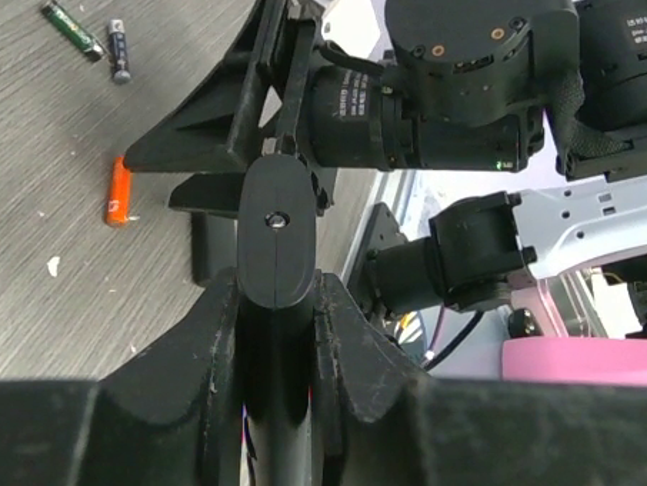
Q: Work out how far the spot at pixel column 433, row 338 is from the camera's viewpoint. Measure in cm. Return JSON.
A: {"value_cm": 67}
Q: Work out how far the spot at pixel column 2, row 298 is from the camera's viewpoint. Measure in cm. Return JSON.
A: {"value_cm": 28}
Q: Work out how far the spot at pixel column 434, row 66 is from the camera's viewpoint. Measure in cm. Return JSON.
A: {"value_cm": 23}
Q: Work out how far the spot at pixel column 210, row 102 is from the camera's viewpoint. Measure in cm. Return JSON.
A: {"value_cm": 33}
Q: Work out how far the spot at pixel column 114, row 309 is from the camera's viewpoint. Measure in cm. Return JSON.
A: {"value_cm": 33}
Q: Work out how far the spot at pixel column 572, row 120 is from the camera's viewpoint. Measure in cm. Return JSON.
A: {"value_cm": 28}
